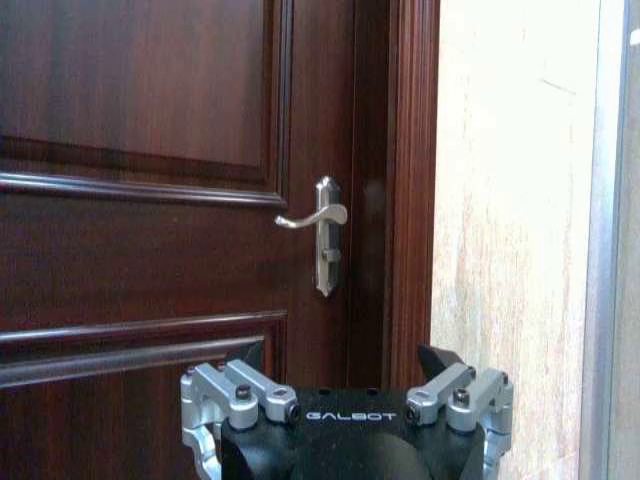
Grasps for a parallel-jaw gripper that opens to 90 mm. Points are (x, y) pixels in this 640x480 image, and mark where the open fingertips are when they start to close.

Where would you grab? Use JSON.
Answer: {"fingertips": [[305, 204], [307, 233]]}

